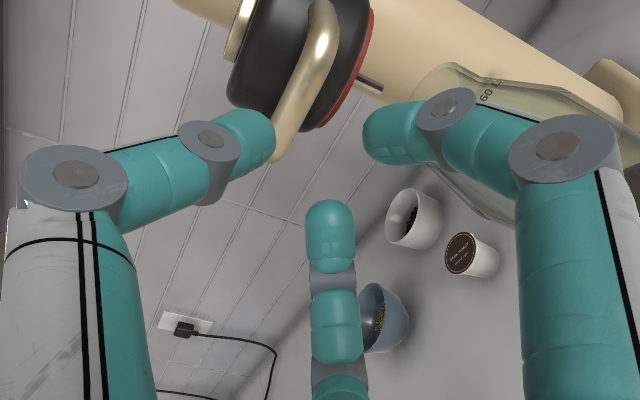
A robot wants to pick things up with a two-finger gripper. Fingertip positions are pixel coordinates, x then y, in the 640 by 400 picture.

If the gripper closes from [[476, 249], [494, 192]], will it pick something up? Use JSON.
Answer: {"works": false, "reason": "finger_hits_object"}

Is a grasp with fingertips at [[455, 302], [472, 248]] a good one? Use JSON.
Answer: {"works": false, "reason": "finger_hits_object"}

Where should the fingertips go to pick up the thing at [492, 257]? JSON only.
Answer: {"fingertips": [[470, 289], [490, 231]]}

